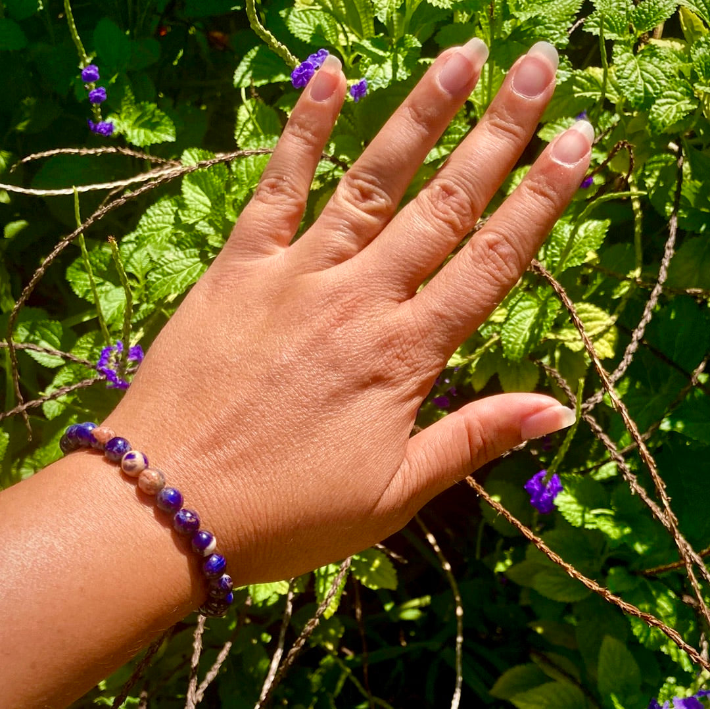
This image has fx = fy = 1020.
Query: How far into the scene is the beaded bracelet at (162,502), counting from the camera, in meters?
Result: It's 0.265 m away.
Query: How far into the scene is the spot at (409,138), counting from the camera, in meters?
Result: It's 0.300 m away.
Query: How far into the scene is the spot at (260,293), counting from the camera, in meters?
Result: It's 0.294 m away.
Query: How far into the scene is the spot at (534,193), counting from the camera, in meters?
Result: It's 0.289 m away.
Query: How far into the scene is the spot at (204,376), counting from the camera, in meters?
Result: It's 0.285 m away.
